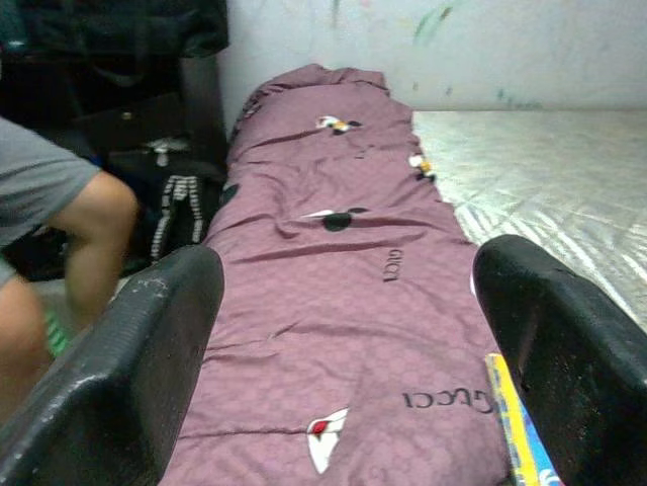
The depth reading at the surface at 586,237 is 30.1 inches.
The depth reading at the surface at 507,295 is 3.3 inches.
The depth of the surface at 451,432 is 15.0 inches.
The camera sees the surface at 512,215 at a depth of 32.8 inches.
